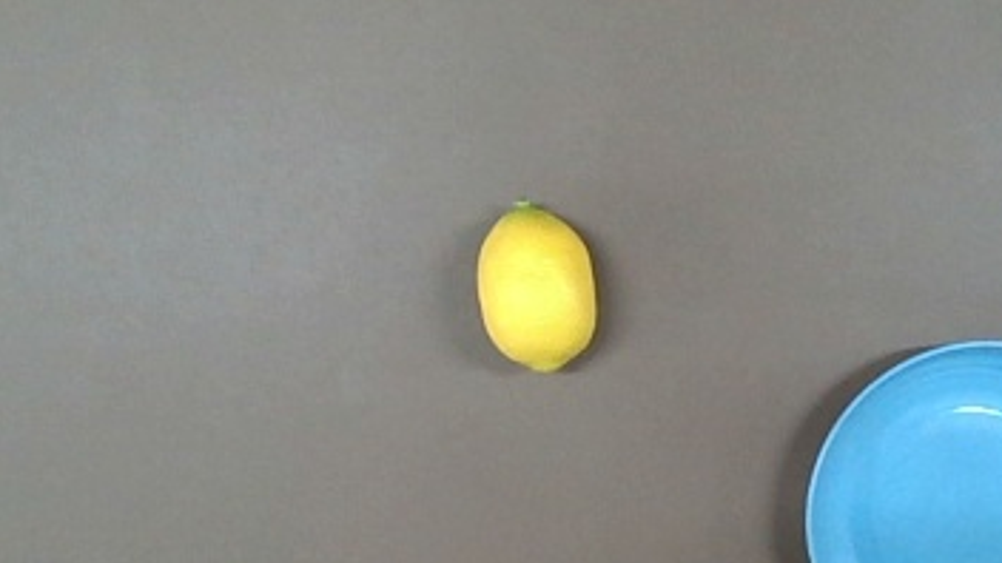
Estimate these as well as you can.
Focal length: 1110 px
1. At the same range, which of the lemon or the blue plate seen at <983, 487> would return fewer points to a depth camera?
the lemon
2. Which word should go in the gap of 'in real life, the lemon is ___ than the blue plate seen at <983, 487>', smaller or bigger?
smaller
